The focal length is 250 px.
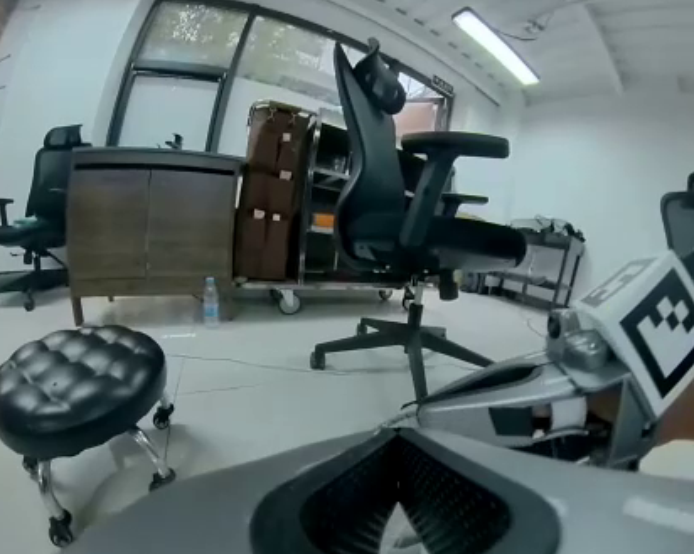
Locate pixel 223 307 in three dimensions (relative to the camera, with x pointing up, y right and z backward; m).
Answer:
(-0.134, -0.596, -1.199)

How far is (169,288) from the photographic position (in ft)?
3.55

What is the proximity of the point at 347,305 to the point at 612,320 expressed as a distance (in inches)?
65.57

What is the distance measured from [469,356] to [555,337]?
72.4cm

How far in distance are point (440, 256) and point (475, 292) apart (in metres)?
2.71

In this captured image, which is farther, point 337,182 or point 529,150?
point 529,150

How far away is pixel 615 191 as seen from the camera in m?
1.70

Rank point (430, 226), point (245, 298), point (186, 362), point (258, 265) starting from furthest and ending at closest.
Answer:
point (245, 298) → point (258, 265) → point (186, 362) → point (430, 226)

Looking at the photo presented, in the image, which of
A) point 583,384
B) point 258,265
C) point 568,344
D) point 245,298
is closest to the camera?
point 583,384

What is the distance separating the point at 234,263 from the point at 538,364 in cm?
131.7

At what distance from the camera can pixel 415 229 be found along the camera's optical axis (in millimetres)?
554

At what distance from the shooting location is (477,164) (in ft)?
9.65

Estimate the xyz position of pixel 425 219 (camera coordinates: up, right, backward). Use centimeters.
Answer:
(13.1, 17.1, -54.7)

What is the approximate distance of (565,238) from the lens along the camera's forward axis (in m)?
1.91

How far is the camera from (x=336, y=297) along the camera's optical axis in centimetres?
194.6

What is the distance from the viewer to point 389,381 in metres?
0.79

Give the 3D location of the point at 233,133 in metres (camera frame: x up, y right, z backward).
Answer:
(1.298, -1.059, -2.182)

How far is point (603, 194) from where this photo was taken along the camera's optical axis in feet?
5.97

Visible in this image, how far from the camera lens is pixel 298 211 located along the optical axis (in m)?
1.31

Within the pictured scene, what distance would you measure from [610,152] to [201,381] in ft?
12.31

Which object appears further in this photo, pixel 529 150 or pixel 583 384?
pixel 529 150

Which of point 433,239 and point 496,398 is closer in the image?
point 496,398

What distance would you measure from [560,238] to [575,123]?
63.58 inches
